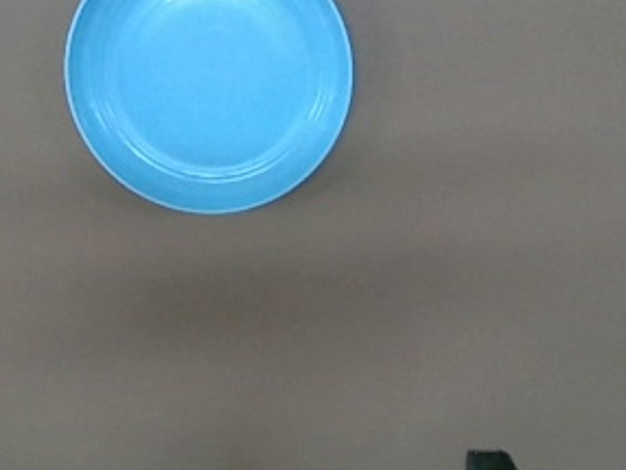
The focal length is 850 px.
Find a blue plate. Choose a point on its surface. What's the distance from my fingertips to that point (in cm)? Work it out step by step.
Where the fingertips would meet: pixel (218, 469), depth ≈ 16.4 cm
Blue plate: pixel (209, 53), depth ≈ 59.7 cm
Ahead = object depth − fingertip depth = 59.7 − 16.4 = 43.3 cm
Right of the fingertips ≈ -3.4 cm
Down from the fingertips ≈ -13.0 cm
Total distance = √(ahead² + right² + down²) = √(43.3² + (-3.4)² + (-13.0)²) = 45.3 cm
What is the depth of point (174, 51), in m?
0.596
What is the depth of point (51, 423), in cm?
66.6
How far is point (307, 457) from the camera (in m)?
0.672
